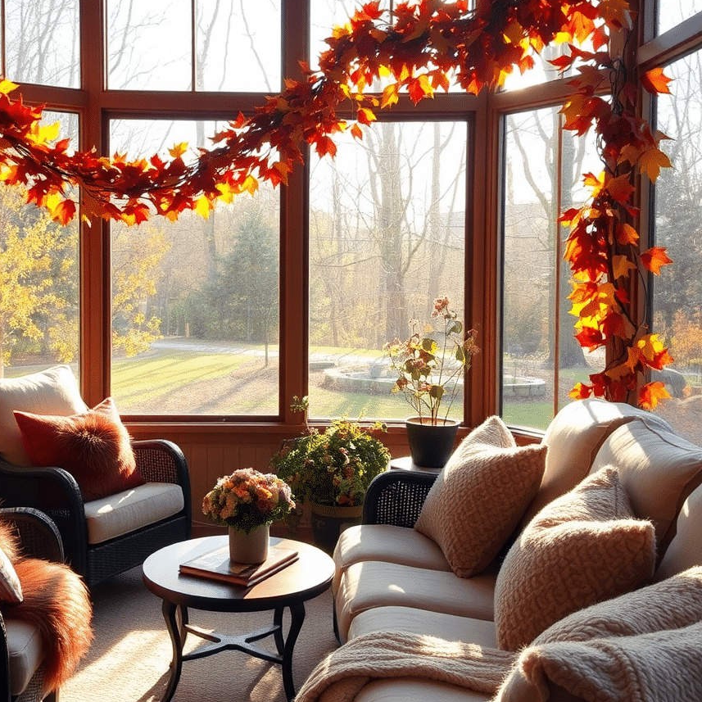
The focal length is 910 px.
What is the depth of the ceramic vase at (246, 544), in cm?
323.0
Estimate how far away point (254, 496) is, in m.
3.188
